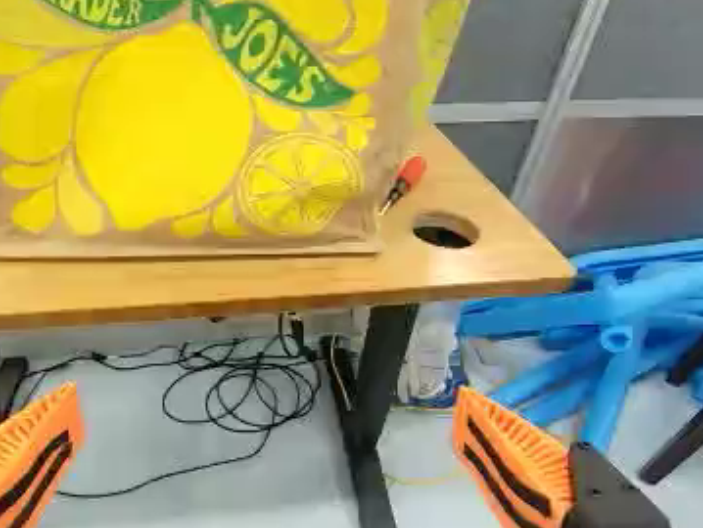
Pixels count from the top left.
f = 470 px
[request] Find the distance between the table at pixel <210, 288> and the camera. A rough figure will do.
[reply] That's 45 centimetres.
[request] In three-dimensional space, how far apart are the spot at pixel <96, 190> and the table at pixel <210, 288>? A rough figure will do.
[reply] Approximately 15 centimetres.
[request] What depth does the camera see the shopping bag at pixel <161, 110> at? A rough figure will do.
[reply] Maybe 44 centimetres.
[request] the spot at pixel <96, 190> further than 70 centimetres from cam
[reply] no
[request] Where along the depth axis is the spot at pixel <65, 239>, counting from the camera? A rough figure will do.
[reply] Roughly 45 centimetres.
